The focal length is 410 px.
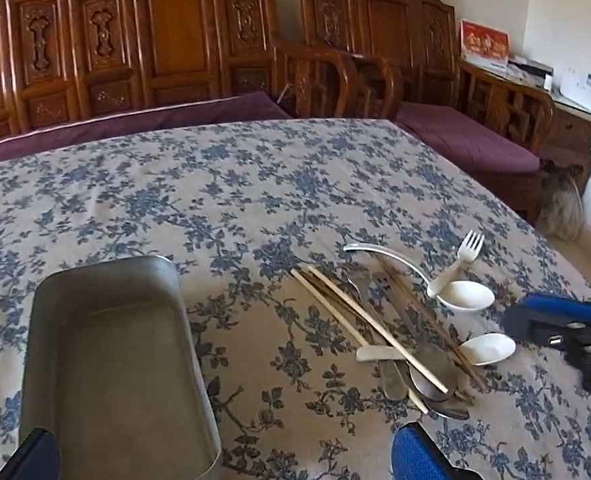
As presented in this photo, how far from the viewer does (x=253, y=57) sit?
1.35 m

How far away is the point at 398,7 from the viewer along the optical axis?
1.45 m

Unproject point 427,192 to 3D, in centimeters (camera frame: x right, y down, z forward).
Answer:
(20.6, -7.8, 61.7)

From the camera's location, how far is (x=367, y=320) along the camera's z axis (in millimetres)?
362

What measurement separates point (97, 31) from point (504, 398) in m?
1.45

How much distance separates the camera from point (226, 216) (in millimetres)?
497

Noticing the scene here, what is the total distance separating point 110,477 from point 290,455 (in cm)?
12.4

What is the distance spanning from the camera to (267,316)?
1.186 ft

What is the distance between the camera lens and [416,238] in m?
0.50

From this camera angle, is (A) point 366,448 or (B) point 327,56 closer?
(A) point 366,448

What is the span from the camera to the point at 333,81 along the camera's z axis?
1.05 metres

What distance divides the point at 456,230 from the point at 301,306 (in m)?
0.28

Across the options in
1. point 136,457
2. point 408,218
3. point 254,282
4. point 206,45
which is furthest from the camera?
point 206,45

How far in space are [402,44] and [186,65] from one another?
0.85 metres

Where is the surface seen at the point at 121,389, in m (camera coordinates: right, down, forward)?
(-0.132, 0.112, 0.277)

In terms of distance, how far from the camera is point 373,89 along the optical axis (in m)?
1.09

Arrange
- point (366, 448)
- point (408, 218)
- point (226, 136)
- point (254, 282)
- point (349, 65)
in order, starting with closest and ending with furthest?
point (366, 448) < point (254, 282) < point (408, 218) < point (226, 136) < point (349, 65)

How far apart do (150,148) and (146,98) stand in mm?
728

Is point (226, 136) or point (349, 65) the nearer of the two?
point (226, 136)

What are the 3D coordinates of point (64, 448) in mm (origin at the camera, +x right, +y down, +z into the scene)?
(-160, 143, 227)

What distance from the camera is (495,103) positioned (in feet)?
4.65

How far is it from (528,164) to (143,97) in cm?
128.1
